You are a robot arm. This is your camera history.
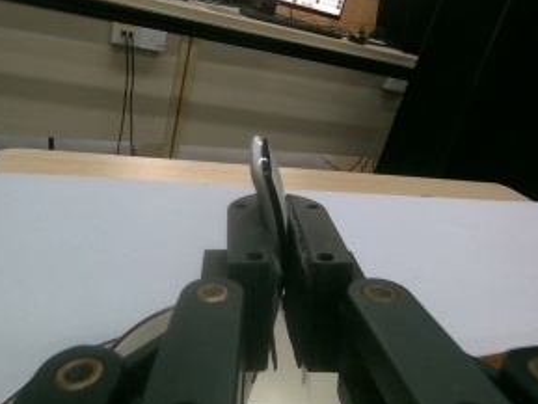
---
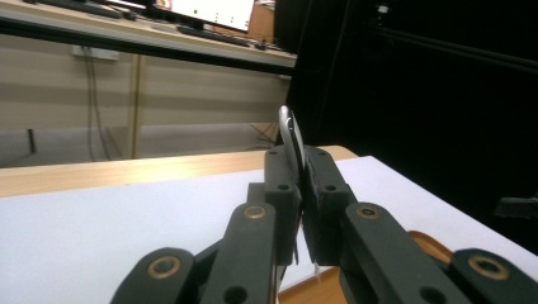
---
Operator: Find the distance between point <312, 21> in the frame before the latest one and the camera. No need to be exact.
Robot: About 6 feet
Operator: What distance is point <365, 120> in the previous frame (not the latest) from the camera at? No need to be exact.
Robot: About 6 feet
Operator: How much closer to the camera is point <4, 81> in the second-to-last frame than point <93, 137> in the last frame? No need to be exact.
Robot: 1 foot
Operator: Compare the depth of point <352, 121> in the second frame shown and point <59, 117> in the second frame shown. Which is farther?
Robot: Point <352, 121> in the second frame shown
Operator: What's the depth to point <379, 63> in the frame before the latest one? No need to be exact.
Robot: About 4 feet
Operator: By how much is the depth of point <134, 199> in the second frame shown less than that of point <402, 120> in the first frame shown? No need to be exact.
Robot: 4 feet
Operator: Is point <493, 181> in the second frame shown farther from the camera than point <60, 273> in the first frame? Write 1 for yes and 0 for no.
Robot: 1
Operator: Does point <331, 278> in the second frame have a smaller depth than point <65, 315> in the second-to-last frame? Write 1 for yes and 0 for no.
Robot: 0
